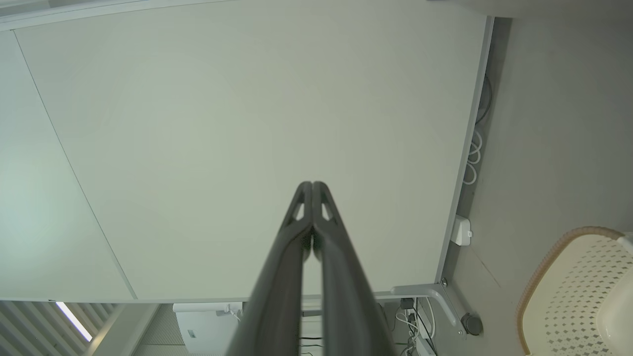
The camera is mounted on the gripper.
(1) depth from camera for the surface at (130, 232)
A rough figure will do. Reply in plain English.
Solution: 78 centimetres.
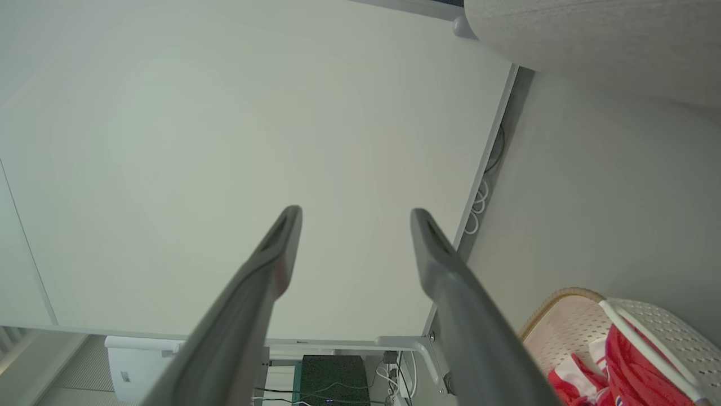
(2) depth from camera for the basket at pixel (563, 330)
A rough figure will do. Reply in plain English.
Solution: 42 centimetres.
